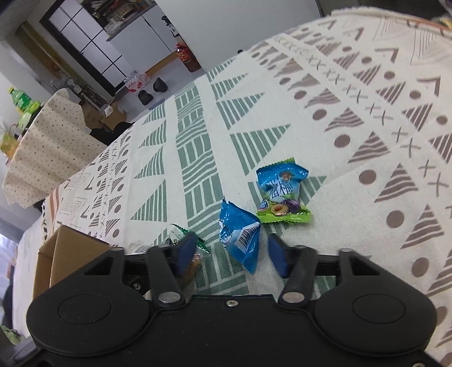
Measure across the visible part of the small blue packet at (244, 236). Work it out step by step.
Physical size ≈ 3.1 cm
Opposite edges: (218, 234), (259, 238)
Size in the image = √((259 − 218)² + (238 − 234)²) = 41 px
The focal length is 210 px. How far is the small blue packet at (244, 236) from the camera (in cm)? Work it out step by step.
Distance = focal length × physical size / size in the image = 210 × 3.1 / 41 = 15.9 cm
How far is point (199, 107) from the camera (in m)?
0.351
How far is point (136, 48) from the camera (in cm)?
192.3
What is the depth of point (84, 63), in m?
2.137
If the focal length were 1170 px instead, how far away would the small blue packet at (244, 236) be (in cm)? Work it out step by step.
Distance = focal length × physical size / size in the image = 1170 × 3.1 / 41 = 88.5 cm
